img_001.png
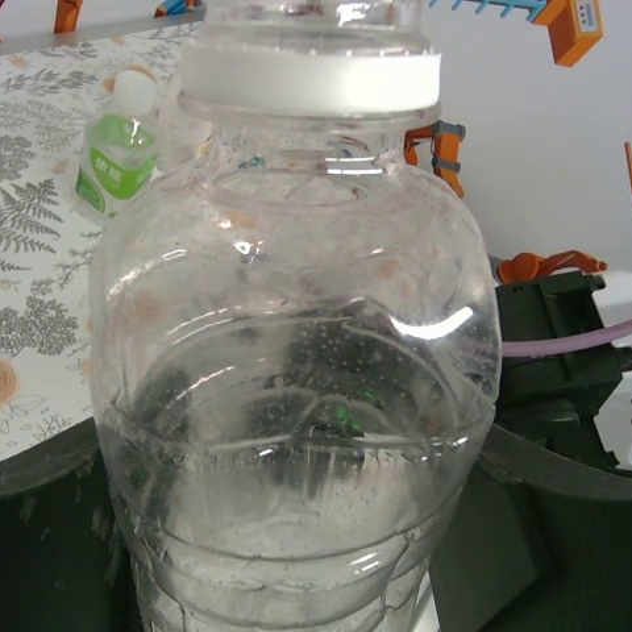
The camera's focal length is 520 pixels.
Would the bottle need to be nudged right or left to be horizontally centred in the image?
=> Right
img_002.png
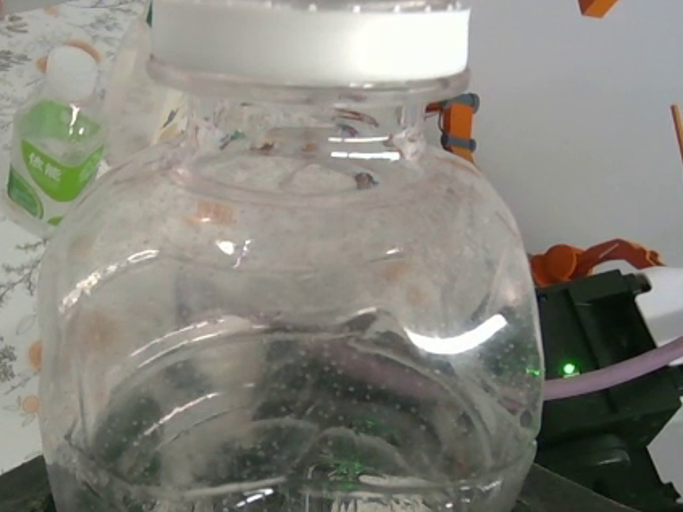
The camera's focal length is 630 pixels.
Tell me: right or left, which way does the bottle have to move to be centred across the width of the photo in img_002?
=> Right
